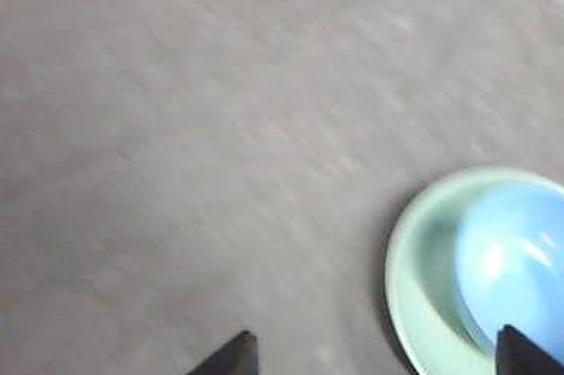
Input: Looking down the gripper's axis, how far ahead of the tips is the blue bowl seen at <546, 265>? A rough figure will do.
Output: 36 cm
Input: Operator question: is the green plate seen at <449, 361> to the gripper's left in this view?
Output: no
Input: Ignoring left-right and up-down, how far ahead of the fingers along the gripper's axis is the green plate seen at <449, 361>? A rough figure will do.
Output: 30 cm
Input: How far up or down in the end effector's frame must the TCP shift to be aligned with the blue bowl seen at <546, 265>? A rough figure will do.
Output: down: 17 cm
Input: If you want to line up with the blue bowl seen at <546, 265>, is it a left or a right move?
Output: right
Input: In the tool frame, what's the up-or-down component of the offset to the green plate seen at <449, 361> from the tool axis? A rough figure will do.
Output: down: 21 cm
